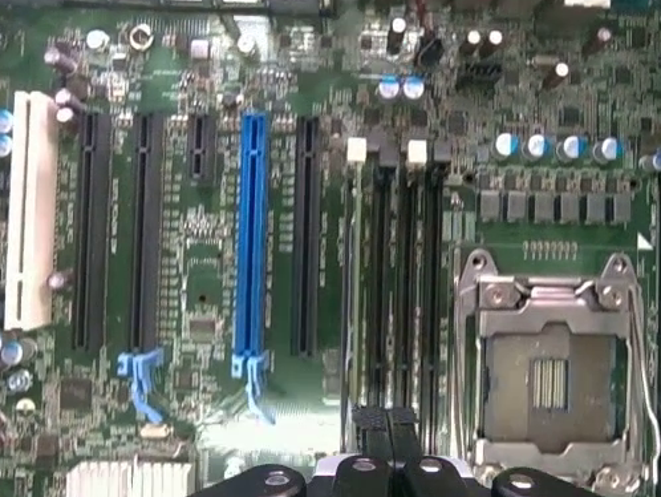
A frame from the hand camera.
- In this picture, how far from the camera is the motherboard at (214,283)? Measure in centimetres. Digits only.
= 21
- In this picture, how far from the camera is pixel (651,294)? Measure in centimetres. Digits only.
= 20
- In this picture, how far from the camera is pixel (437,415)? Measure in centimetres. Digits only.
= 20
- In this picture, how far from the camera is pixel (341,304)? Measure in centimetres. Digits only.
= 20
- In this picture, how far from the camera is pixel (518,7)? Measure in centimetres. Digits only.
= 19
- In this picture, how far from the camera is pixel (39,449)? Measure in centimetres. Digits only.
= 21
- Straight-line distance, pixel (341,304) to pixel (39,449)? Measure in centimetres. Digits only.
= 13
